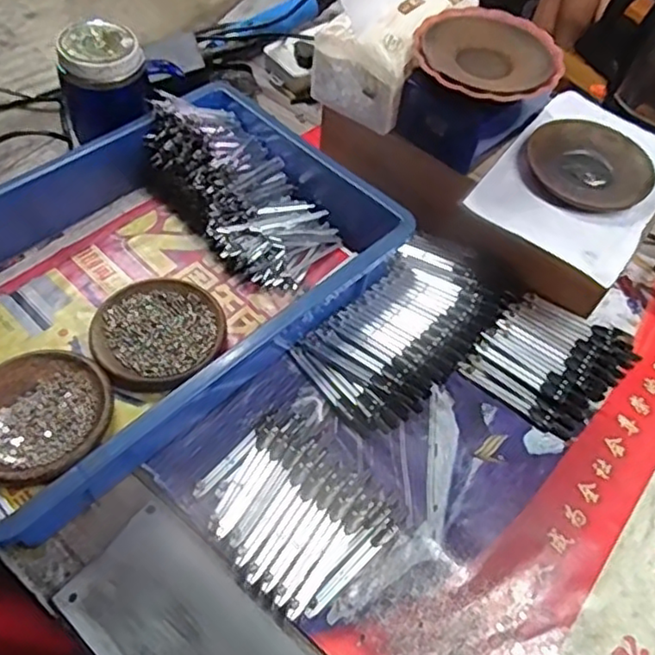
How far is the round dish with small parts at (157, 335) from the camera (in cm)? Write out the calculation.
Opposite edges: (88, 335), (227, 335)
True span ≈ 12.6 cm
Apparent span = 227 - 88 = 139 px
Focal length ≈ 630 px
Depth = focal length * true span / apparent span = 630 * 12.6 / 139 = 57.1 cm
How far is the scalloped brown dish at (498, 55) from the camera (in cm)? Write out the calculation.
Opposite edges: (417, 28), (559, 81)
True span ≈ 13.8 cm
Apparent span = sqrt((559 - 417)^2 + (81 - 28)^2) = 152 px
Depth = focal length * true span / apparent span = 630 * 13.8 / 152 = 57.2 cm
